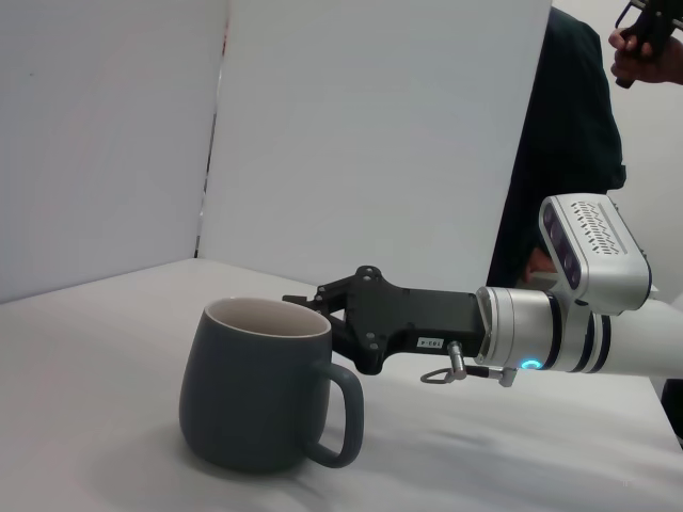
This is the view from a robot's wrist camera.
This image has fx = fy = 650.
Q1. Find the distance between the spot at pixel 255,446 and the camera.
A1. Close to 38.3 centimetres.

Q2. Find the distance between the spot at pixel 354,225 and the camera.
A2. Close to 87.0 centimetres.

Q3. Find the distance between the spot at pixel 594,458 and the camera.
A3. Close to 49.9 centimetres.

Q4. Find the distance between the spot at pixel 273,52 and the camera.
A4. Close to 87.6 centimetres.

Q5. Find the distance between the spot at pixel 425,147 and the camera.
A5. Close to 83.1 centimetres.

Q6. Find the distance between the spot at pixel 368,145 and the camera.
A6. Close to 85.2 centimetres.

